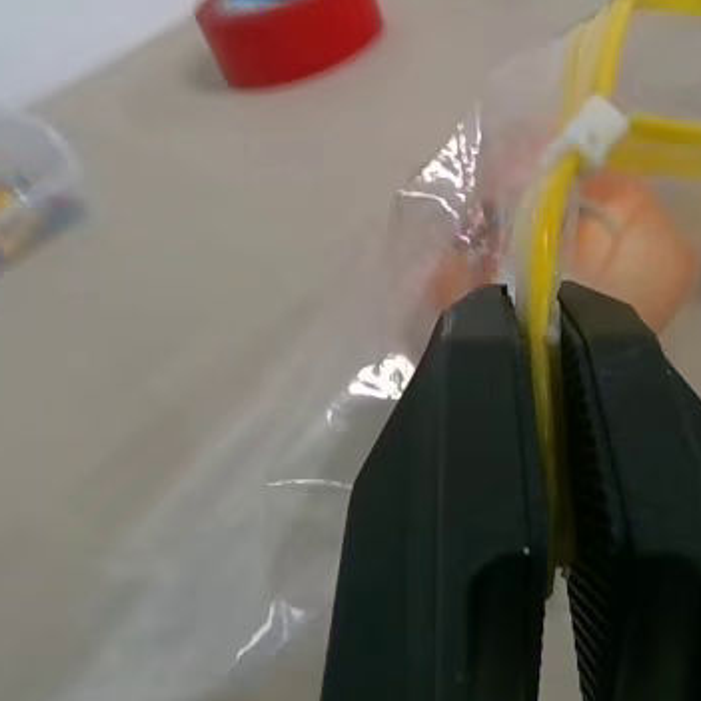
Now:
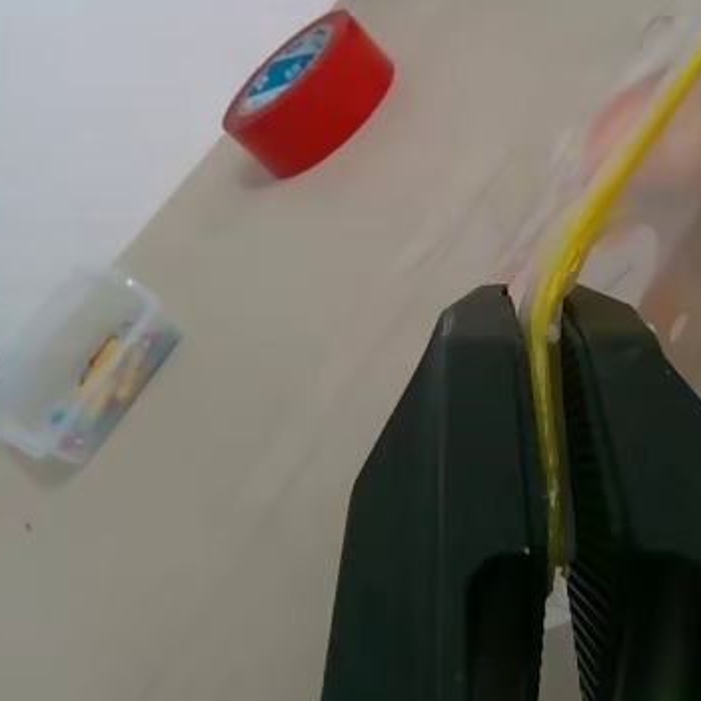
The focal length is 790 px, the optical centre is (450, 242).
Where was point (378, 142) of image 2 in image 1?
[353, 89]
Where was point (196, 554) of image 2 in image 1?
[72, 435]
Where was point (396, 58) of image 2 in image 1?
[388, 15]
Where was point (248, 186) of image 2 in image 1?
[199, 85]
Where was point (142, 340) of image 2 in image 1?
[44, 201]
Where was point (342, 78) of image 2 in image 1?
[336, 15]
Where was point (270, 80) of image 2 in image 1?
out of view
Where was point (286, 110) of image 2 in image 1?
[265, 25]
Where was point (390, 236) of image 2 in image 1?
[354, 182]
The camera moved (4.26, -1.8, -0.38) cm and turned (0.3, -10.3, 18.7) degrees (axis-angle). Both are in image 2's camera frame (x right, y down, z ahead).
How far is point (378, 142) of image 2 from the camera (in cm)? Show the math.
In image 1: (353, 89)
Lens distortion: small
Without the rotation = (353, 89) rotated by (-0.3, 10.3, -18.7) degrees = (450, 111)
Shift in x = 450 - 378 = 72 px
Pixels from centre = 450 - 450 = 0 px
Depth = (focal length × move right - pixels from centre × move ahead) / shift = (790 × 4.26 - 0 × (-0.38)) / 72 = (3365.4 - 0) / 72 = 3365.4 / 72 = 46.7 cm
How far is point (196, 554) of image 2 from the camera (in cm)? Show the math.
In image 1: (72, 435)
Lens distortion: small
Without the rotation = (72, 435) rotated by (-0.3, 10.3, -18.7) degrees = (307, 511)
Shift in x = 307 - 196 = 111 px
Pixels from centre = 307 - 450 = -143 px
Depth = (focal length × move right - pixels from centre × move ahead) / shift = (790 × 4.26 - (-143) × (-0.38)) / 111 = (3365.4 - 54.34) / 111 = 3311.06 / 111 = 29.8 cm
